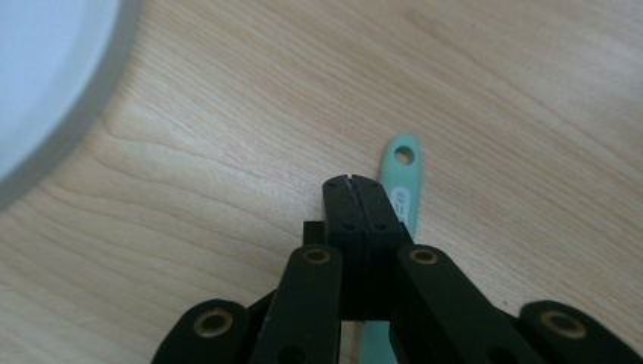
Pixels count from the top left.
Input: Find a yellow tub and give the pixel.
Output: I can't answer that: there isn't a yellow tub in the photo.
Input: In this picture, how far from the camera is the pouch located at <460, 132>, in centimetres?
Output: I can't spot any pouch.
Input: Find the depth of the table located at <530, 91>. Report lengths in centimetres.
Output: Roughly 13.4 cm.
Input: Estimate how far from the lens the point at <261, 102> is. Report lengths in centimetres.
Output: The depth is 12.6 cm.
